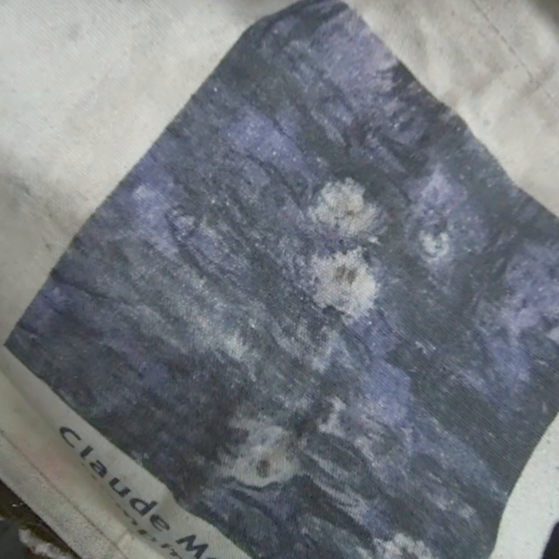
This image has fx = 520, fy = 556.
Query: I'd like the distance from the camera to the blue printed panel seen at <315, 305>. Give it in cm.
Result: 16.5cm
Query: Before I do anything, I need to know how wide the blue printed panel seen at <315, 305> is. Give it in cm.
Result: 15.0cm
